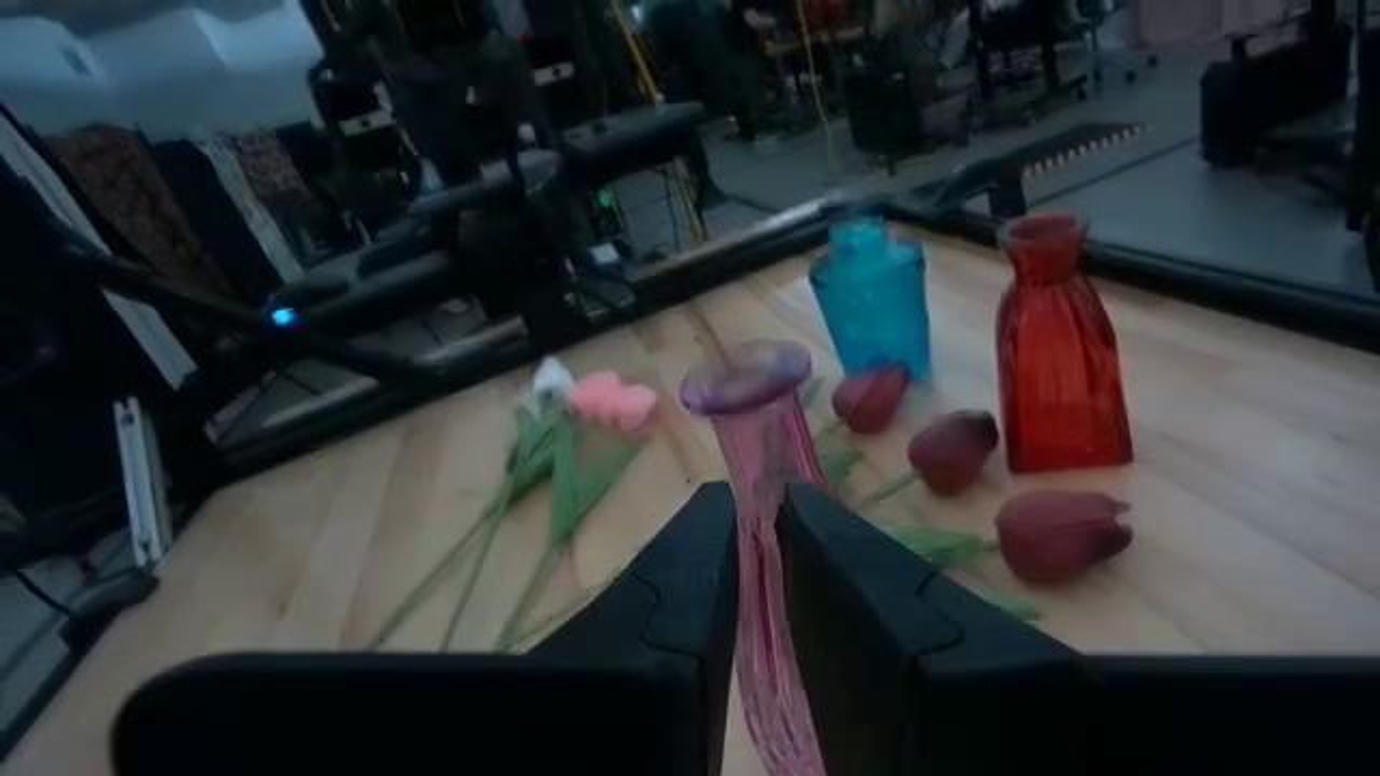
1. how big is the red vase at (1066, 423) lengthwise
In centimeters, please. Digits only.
11.4
